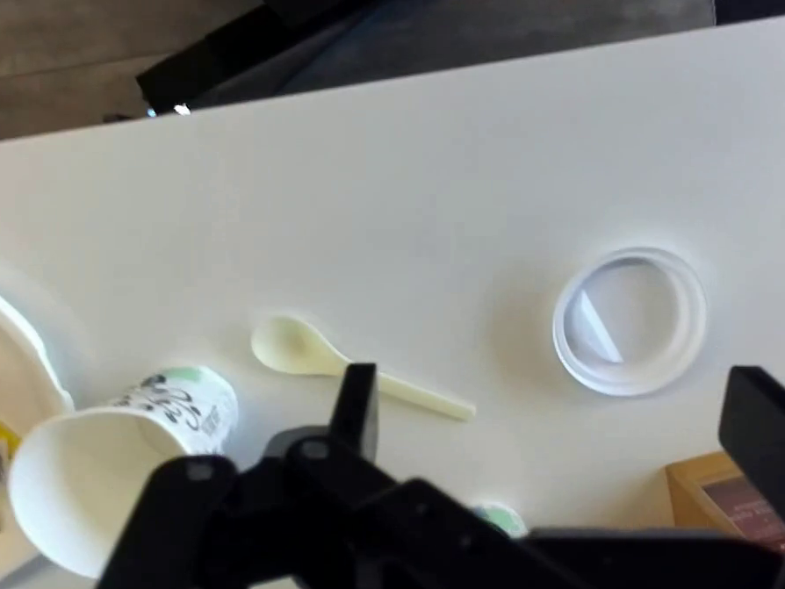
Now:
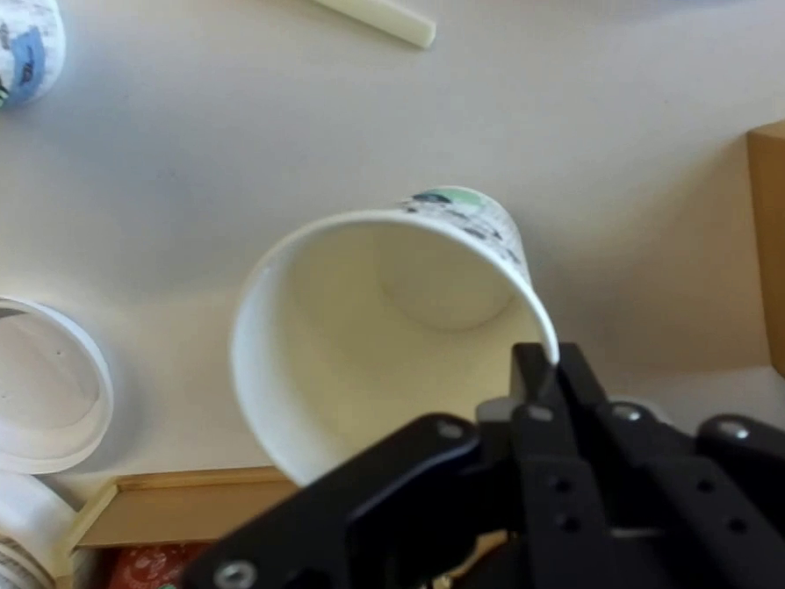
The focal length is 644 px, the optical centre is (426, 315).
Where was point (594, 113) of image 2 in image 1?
[572, 456]
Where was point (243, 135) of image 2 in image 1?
hidden
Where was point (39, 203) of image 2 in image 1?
hidden
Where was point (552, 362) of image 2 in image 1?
on the gripper
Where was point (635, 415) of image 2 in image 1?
on the gripper
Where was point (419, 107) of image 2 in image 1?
[463, 453]
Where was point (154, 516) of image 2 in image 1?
out of view
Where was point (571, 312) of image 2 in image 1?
hidden
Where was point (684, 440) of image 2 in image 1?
on the gripper
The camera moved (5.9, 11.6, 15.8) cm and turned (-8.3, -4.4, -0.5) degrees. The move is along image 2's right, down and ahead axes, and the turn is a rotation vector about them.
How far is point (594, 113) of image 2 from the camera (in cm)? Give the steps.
In image 1: (572, 456)
Lens distortion: small
With the camera's turn undone = (572, 456) rotated by (8.3, 4.4, 0.5) degrees = (621, 364)
Shift in y = 364 - 113 = 251 px
Pixels from centre = 364 - 315 = 49 px
Depth = (focal length * move down - pixels from centre * move ahead) / shift = (644 * 11.6 - 49 * 15.8) / 251 = (7470.4 - 774.2) / 251 = 6696.2 / 251 = 26.7 cm
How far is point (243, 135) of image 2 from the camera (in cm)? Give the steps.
In image 1: hidden, so can't triangulate
Depth ~ 27.5 cm
